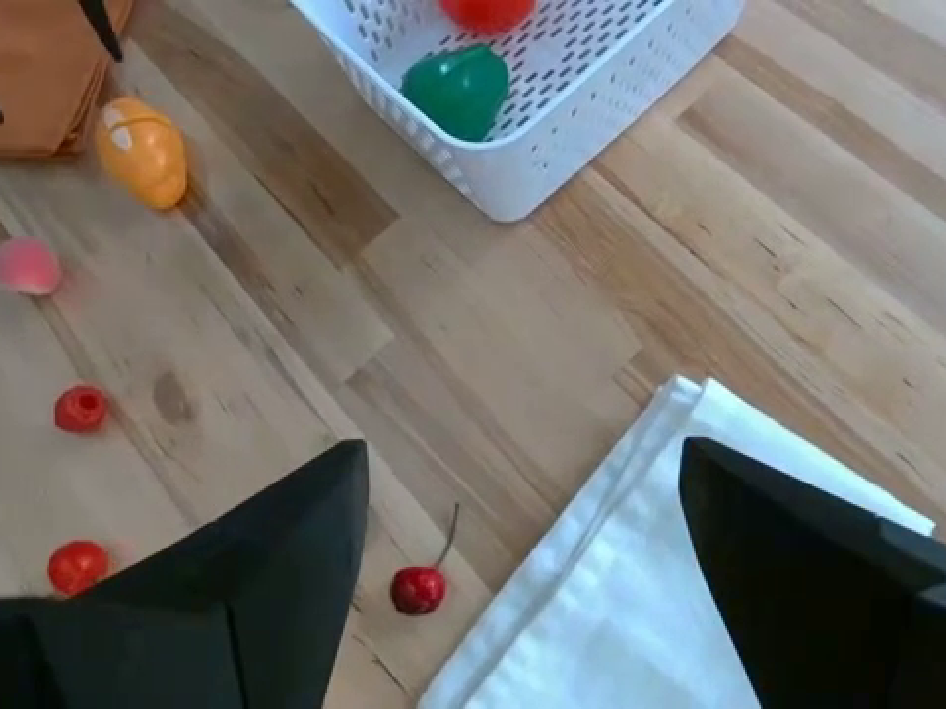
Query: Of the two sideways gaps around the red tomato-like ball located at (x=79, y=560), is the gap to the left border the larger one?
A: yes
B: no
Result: B
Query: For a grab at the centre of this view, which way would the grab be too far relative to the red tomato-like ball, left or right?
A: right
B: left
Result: A
